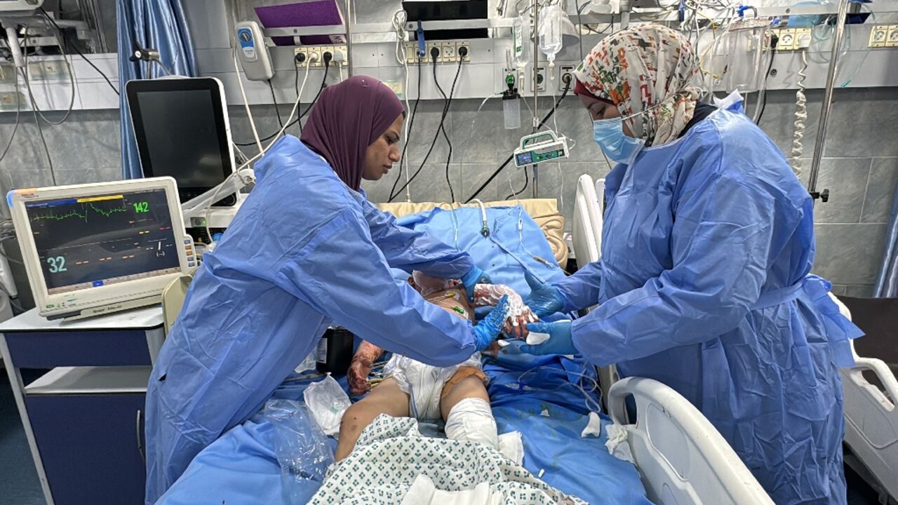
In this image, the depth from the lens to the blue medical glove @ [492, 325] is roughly 120 cm.
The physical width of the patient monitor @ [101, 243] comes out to 40 cm.
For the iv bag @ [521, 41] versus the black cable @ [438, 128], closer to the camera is the iv bag.
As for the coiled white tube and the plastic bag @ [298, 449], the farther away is the coiled white tube.
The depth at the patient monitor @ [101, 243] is 145 cm.
